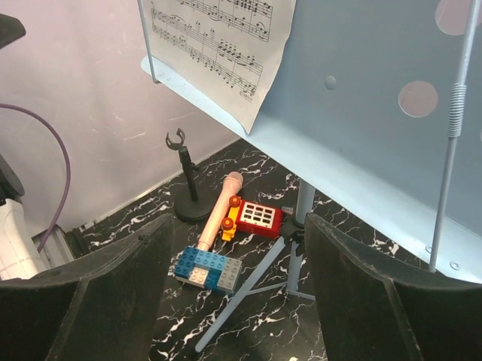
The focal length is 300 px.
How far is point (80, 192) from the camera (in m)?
0.73
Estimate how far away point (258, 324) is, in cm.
56.1
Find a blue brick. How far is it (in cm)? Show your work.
Location: (209, 261)
Edge pixels: (196, 257), (224, 266)
Size in pixels = √((224 - 196)² + (266 - 257)²) = 29 px
Real size ≈ 6.3 cm
Depth = focal length × real size / size in pixels = 300 × 6.3 / 29 = 65.2 cm
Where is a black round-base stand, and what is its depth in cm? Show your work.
Location: (190, 210)
Edge pixels: (174, 207), (214, 203)
Size in pixels = √((214 - 174)² + (207 - 203)²) = 40 px
Real size ≈ 10.3 cm
Depth = focal length × real size / size in pixels = 300 × 10.3 / 40 = 77.2 cm
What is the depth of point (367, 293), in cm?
7.6
